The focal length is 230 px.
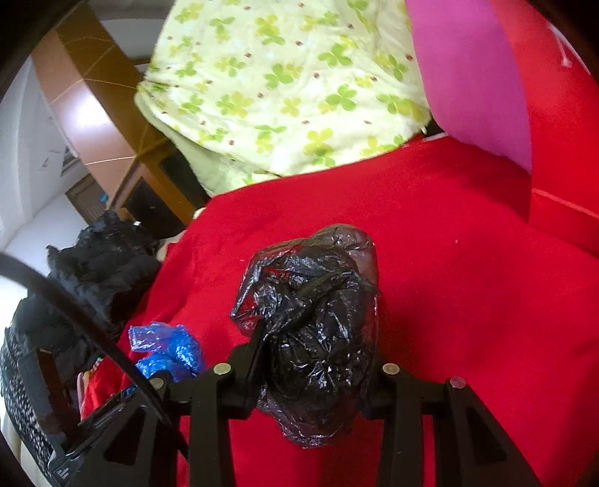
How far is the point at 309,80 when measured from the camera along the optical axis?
0.56 metres

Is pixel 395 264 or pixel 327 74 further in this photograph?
pixel 327 74

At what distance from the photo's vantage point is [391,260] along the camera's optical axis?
22.7cm

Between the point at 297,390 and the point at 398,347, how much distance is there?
0.358 feet

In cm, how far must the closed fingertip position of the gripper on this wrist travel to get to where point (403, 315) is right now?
9.7

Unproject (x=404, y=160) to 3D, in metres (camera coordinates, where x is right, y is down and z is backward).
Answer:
(0.192, -0.197, -0.374)

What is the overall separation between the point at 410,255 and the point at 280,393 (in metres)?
0.18

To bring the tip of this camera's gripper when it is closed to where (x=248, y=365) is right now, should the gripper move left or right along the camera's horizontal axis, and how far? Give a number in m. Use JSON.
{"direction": "left", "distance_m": 0.022}

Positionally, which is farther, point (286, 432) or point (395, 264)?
point (395, 264)

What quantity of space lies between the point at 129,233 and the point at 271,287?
0.96 m

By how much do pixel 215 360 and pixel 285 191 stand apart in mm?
373

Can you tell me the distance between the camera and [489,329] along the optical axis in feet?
0.40

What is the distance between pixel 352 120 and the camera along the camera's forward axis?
53.4 centimetres

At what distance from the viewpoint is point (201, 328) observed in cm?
36.0

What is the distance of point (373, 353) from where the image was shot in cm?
8.3

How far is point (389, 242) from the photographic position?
0.24 meters

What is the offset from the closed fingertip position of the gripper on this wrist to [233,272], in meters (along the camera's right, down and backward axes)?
(-0.134, -0.022, -0.297)

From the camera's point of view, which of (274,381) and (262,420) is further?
(262,420)

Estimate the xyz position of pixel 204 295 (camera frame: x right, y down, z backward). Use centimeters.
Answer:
(-20.0, 6.3, -43.8)

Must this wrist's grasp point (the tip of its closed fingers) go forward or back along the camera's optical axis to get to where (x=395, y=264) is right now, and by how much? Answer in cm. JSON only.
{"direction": "forward", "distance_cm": 9.1}

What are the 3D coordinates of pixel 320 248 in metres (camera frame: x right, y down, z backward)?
(0.008, -0.007, -0.101)

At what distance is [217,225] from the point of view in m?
0.51

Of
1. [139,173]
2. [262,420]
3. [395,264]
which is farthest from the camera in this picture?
[139,173]

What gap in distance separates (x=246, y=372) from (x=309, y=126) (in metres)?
0.68

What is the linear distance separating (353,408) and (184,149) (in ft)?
3.39

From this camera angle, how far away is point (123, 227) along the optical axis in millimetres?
770

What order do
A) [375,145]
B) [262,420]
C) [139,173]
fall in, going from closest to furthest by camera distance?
[262,420] < [375,145] < [139,173]
